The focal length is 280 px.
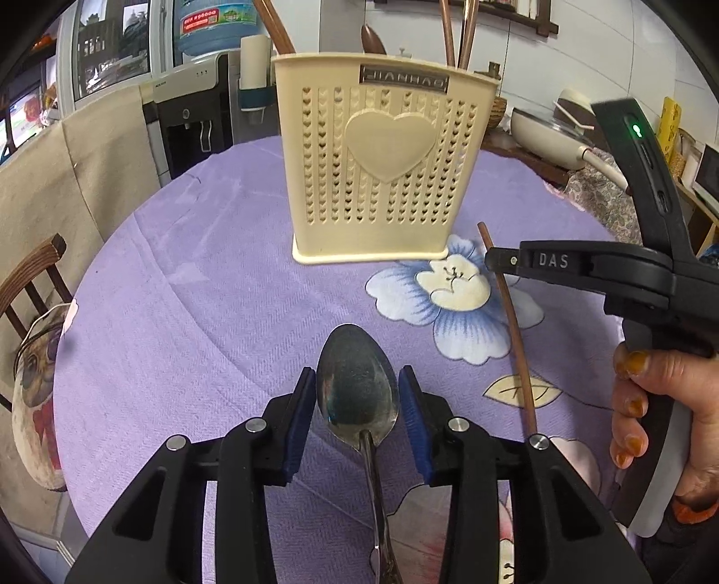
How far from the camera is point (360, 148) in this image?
0.148 metres

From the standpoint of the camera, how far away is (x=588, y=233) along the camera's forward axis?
0.300 m

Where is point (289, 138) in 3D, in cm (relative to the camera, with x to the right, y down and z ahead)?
(-4.1, -9.7, 13.9)

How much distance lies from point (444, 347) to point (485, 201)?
0.243m

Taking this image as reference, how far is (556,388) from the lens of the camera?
14.7 cm

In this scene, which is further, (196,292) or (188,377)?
(196,292)

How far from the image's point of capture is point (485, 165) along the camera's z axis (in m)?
0.423

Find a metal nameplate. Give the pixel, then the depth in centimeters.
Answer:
(405, 76), 11.4 centimeters

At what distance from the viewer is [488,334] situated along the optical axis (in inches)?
6.93

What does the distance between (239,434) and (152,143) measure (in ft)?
3.405

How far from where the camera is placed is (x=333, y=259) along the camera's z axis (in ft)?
0.700

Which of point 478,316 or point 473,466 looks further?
point 478,316

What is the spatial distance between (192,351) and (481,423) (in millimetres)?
182

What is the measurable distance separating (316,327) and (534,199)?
0.376 m

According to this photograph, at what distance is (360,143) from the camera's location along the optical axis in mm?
146

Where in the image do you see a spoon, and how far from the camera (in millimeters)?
(357, 386), 111 millimeters

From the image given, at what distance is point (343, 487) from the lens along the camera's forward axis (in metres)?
0.110

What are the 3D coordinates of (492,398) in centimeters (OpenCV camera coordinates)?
(8.0, 5.7, 14.4)

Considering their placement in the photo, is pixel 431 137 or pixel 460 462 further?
pixel 431 137
